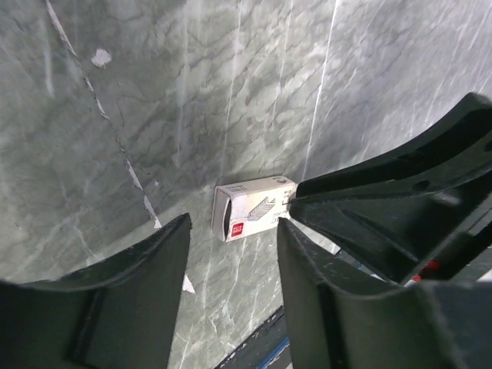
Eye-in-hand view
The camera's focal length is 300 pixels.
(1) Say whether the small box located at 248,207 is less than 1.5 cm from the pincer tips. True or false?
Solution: False.
